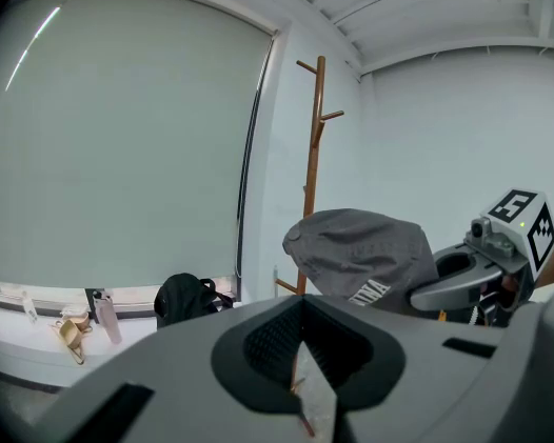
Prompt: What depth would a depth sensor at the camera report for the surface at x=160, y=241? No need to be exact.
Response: 29 inches

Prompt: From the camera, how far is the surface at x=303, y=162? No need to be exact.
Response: 35 inches

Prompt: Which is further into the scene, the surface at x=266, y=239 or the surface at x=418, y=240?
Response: the surface at x=266, y=239

